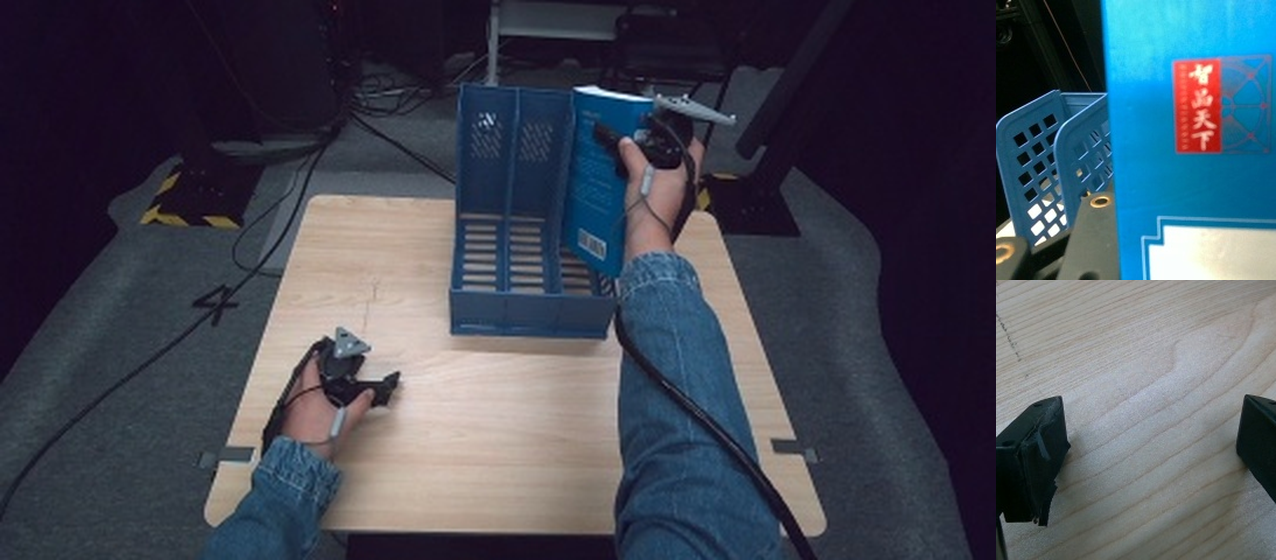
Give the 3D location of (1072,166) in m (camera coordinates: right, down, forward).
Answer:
(-0.048, 0.020, 0.204)

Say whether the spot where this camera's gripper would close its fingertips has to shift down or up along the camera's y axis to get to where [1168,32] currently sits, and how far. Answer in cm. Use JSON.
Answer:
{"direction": "up", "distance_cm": 2.7}

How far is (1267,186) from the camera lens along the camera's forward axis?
1.91 inches

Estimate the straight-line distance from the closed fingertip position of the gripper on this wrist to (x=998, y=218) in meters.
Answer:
1.483

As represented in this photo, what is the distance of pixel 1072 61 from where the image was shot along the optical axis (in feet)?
4.550

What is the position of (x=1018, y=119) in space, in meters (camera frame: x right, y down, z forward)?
(-0.111, -0.020, 0.258)

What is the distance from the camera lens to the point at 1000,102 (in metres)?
1.322

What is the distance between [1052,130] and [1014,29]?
1.278 meters

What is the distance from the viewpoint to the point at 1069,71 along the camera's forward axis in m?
1.425

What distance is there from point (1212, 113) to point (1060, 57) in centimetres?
146.4

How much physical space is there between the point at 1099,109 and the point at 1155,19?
18.3cm

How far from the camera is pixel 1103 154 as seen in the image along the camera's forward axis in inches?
9.41

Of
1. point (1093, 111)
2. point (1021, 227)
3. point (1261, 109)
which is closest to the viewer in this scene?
point (1261, 109)

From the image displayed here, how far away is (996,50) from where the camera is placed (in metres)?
1.282

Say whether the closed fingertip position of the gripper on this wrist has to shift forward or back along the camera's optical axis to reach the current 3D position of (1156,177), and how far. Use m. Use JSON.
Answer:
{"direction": "back", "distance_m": 0.056}

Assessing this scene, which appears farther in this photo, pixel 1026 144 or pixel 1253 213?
pixel 1026 144

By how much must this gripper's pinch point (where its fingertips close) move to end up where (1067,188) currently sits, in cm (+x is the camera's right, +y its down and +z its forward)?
(-7.4, 3.0, 9.0)

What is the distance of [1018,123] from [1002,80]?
47.98 inches

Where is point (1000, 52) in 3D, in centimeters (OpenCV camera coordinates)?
(-64.5, -42.3, 130.3)

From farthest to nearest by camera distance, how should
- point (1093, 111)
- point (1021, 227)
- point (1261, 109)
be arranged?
point (1021, 227), point (1093, 111), point (1261, 109)

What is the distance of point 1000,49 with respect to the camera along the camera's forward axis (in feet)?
4.245

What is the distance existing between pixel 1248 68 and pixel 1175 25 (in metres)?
0.016

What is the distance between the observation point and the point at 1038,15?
128.1 cm

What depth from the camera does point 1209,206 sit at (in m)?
0.052

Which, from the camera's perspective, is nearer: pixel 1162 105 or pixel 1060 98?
pixel 1162 105

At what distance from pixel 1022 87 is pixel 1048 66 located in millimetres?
184

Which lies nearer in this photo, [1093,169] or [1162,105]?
[1162,105]
